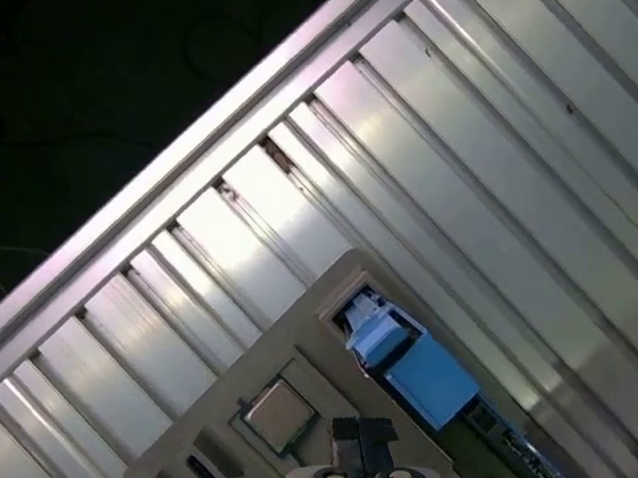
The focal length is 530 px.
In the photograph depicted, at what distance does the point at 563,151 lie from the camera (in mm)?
340

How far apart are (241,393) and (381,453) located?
20.2cm

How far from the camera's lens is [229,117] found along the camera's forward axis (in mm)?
337

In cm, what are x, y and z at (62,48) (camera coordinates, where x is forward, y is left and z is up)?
(114.7, 56.0, 41.7)

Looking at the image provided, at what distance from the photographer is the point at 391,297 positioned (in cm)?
32.9

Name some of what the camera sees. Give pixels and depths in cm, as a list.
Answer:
- disk (414, 367): 17.6 cm

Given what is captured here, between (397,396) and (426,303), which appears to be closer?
(397,396)

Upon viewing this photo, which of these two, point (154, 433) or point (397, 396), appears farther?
point (154, 433)

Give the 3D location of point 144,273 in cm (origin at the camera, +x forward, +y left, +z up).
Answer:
(33.6, 11.1, -2.2)

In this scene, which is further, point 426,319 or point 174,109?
point 174,109

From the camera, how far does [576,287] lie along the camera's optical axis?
1.107 ft

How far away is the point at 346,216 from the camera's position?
33.8cm

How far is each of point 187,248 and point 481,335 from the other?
19.7cm

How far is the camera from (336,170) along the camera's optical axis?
1.113 ft

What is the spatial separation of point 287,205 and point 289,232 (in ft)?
0.056

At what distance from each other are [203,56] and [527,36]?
0.938m

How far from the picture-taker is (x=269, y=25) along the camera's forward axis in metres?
1.158

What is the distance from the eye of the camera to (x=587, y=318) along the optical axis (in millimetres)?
335
